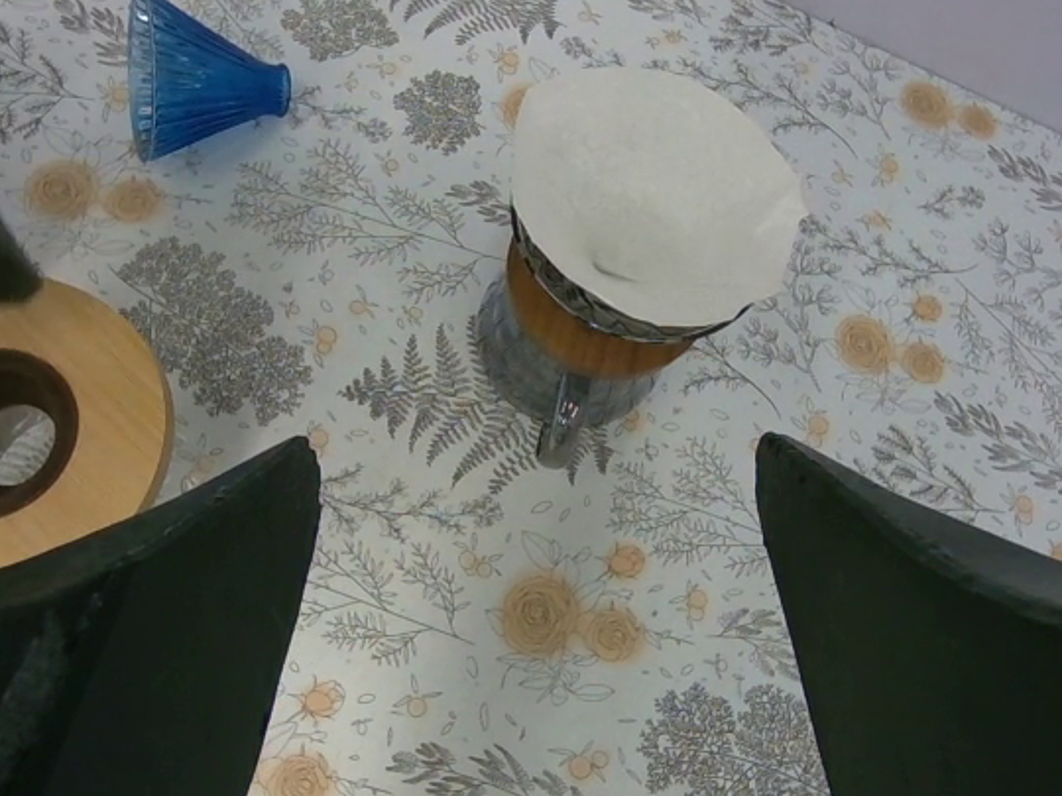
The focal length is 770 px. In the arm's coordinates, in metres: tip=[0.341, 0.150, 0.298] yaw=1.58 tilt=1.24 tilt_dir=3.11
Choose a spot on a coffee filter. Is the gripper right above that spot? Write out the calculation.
Coffee filter: at (655, 193)
Going straight down, the gripper lands at: (473, 583)
Gap right in the picture ≈ 0.060 m
Gap up in the picture ≈ 0.132 m
Picture right, in the arm's axes = (cos(yaw), sin(yaw)) = (cos(1.58), sin(1.58)) = (-0.009, 1.000)
Picture up, in the arm's axes = (-sin(yaw), cos(yaw)) = (-1.000, -0.009)
Move = gap right × picture right + gap up × picture up = 0.060 × (-0.009, 1.000) + 0.132 × (-1.000, -0.009) = (-0.133, 0.059) m
New position = tip + move = (0.341, 0.150) + (-0.133, 0.059) = (0.208, 0.209) m
Distance to move = √((-0.133)² + 0.059²) = 0.145 m
Lined up (within 0.02 m)? 0.145 ≥ 0.02, so no
